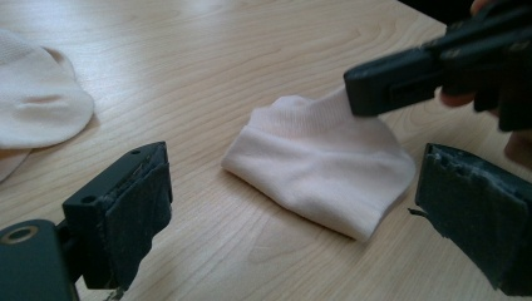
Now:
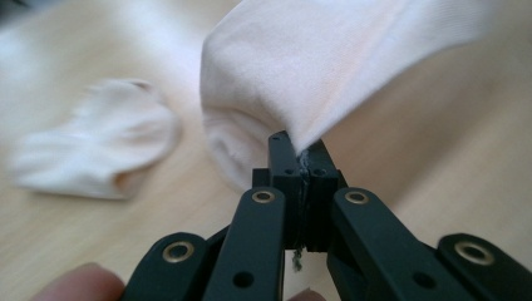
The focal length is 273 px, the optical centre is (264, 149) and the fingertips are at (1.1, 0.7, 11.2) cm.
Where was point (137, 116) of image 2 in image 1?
[38, 84]
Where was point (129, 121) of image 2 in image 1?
[29, 89]
